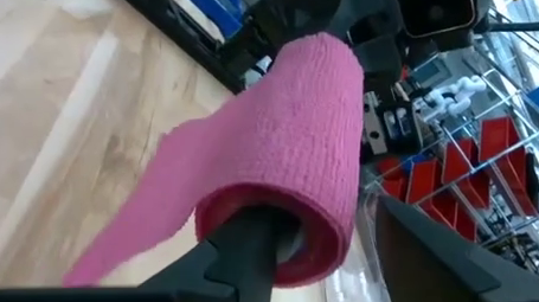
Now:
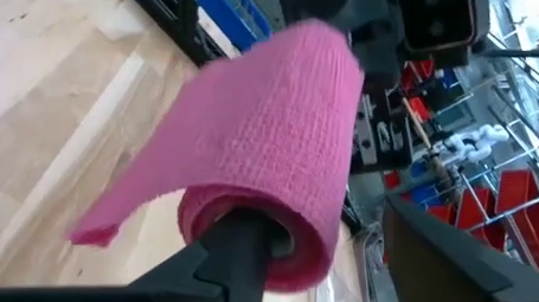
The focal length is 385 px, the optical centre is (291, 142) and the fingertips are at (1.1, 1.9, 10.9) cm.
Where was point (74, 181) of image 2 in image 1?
[65, 172]
